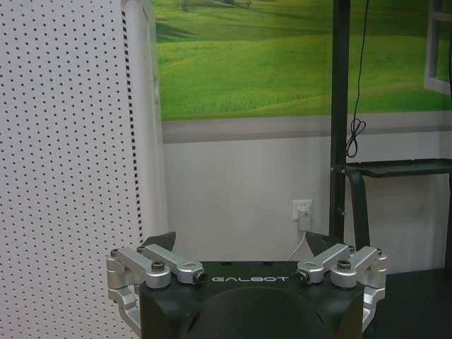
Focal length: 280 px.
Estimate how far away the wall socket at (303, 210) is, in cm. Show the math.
Physical size ≈ 7.6 cm
Endpoints: (292, 210), (311, 210)
Size in the image = 311 - 292 = 19 px
Depth = focal length * physical size / size in the image = 280 * 7.6 / 19 = 112.0 cm
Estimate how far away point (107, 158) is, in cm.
54.6
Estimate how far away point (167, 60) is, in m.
1.03
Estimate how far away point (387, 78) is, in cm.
111.5
